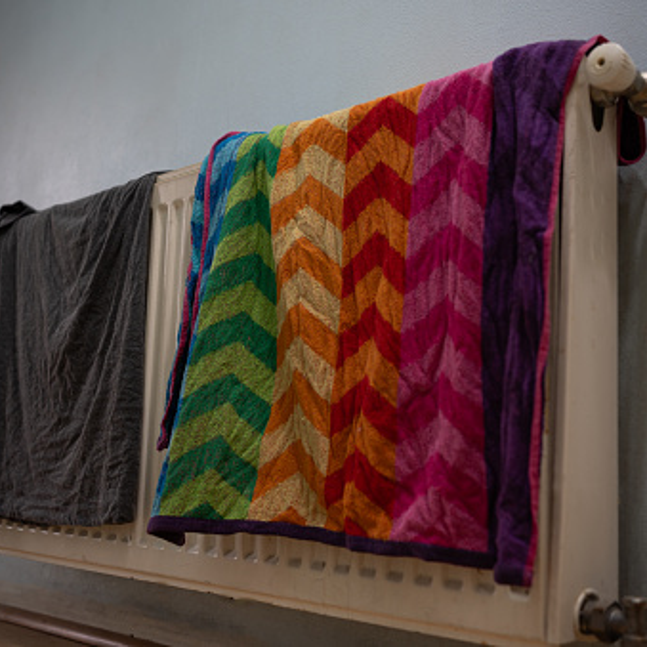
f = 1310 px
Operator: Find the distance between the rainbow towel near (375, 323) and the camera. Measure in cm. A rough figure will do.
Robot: 153 centimeters
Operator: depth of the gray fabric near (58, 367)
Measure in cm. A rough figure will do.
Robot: 194 centimeters
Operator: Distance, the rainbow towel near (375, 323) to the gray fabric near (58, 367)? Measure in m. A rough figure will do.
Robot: 0.62 meters
